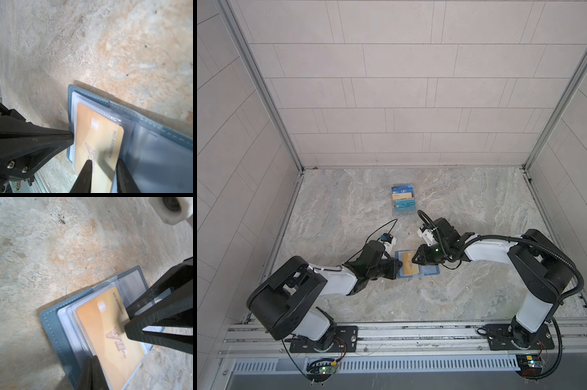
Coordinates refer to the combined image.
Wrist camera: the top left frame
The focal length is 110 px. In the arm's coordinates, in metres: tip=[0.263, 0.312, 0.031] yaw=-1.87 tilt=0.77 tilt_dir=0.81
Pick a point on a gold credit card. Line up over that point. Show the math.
Gold credit card: at (95, 133)
Going straight down, the gripper lands at: (102, 165)
Gap right in the picture ≈ -0.008 m
Gap up in the picture ≈ 0.025 m
Picture right, in the arm's axes = (cos(yaw), sin(yaw)) = (cos(-1.87), sin(-1.87)) = (-0.295, -0.956)
Picture up, in the arm's axes = (-sin(yaw), cos(yaw)) = (0.956, -0.295)
Move = gap right · picture right + gap up · picture up = -0.008 · (-0.295, -0.956) + 0.025 · (0.956, -0.295) = (0.026, 0.000) m
New position = tip + move = (0.263, 0.312) + (0.026, 0.000) = (0.289, 0.312) m
Distance to move = √(0.026² + 0.000²) = 0.026 m
Already lined up (within 0.02 m)? 0.026 ≥ 0.02, so no
